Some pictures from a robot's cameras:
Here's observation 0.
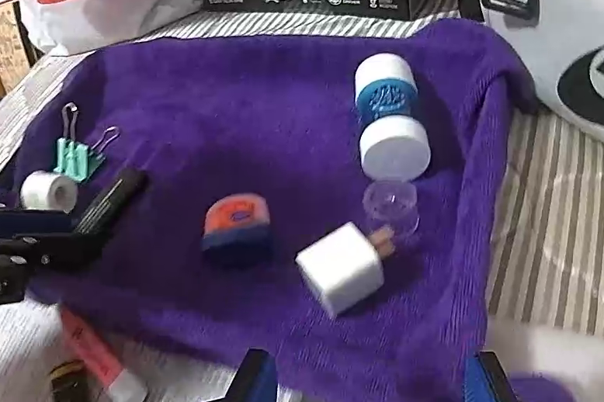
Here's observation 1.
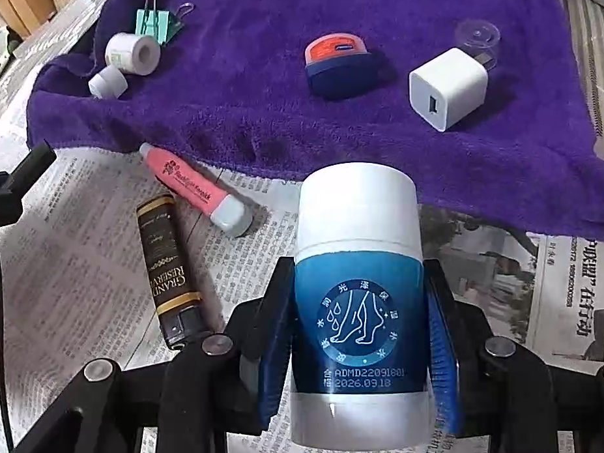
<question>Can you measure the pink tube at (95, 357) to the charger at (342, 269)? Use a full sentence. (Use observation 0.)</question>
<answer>Measured in 3D, the distance from the pink tube at (95, 357) to the charger at (342, 269) is 5.4 inches.</answer>
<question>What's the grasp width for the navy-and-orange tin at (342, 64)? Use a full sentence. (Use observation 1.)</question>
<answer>The width of the navy-and-orange tin at (342, 64) is 1.5 inches.</answer>
